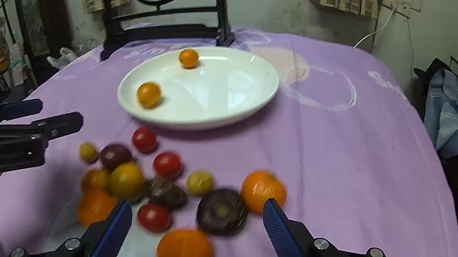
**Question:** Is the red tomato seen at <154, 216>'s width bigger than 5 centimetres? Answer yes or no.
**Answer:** no

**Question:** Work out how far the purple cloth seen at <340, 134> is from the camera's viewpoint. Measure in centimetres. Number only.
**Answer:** 23

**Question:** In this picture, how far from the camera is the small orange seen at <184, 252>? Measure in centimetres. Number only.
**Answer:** 14

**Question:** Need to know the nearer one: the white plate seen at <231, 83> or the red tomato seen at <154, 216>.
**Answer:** red tomato

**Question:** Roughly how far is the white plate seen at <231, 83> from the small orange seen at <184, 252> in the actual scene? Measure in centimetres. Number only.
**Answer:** 28

